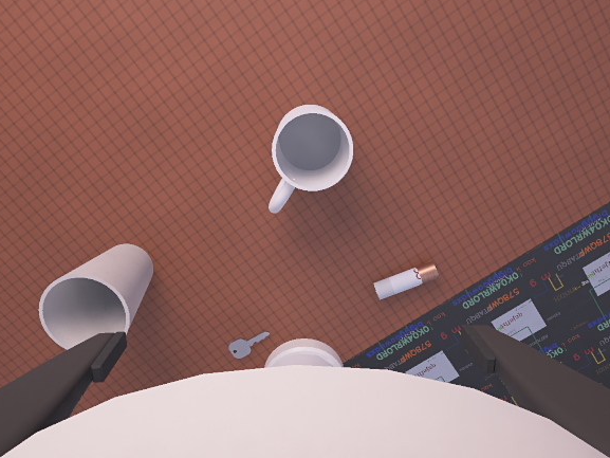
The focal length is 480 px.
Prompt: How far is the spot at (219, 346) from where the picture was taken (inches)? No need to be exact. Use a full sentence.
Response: The estimated depth of the spot at (219, 346) from the camera is 21 inches.

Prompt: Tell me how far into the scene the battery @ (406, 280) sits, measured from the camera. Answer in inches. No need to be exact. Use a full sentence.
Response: Seen from the camera, the battery @ (406, 280) lies at a depth of 19 inches.

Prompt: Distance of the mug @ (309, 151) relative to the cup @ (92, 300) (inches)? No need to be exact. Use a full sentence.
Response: From the cup @ (92, 300) to the mug @ (309, 151) it is 10 inches.

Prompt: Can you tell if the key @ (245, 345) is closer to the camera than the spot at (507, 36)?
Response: No.

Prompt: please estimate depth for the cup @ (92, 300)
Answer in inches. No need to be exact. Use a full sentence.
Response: Looking through the camera, the cup @ (92, 300) is about 18 inches away.

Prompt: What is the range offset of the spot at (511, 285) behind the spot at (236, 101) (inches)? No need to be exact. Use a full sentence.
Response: From the camera, the spot at (511, 285) is more distant than the spot at (236, 101) by 36 inches.

